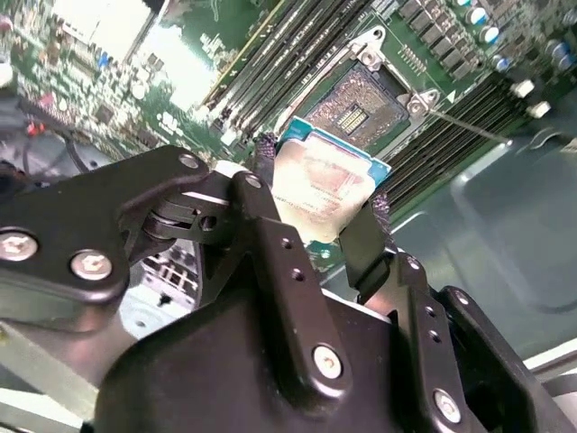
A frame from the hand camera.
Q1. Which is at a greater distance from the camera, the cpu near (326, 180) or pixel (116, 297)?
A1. The cpu near (326, 180), I'd say.

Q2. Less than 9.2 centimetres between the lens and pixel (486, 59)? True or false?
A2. False.

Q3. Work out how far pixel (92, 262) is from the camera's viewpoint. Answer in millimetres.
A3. I'd estimate 62 millimetres.

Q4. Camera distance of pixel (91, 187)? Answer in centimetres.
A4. Close to 7.7 centimetres.

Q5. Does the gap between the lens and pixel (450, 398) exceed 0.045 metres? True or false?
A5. True.

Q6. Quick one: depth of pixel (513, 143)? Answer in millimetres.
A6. 249 millimetres from the camera.

